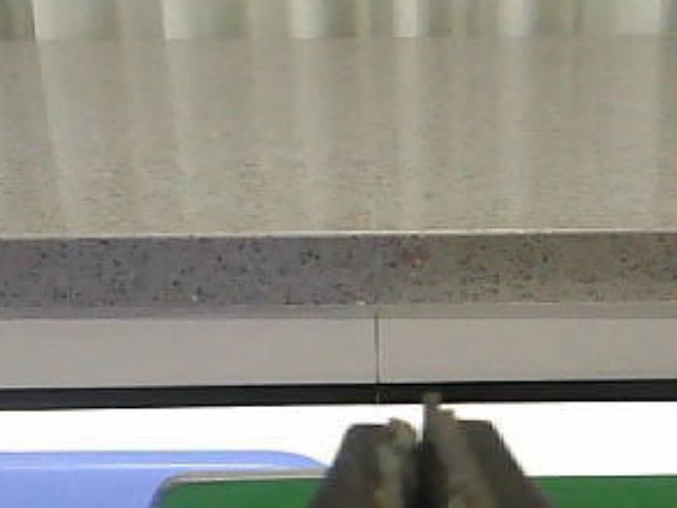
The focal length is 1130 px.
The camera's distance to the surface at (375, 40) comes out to 108.9 centimetres.
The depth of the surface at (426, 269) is 57.1 centimetres.
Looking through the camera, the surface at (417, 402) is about 61.0 centimetres away.
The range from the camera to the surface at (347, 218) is 59.1 centimetres.
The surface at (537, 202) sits 60.2 centimetres from the camera.
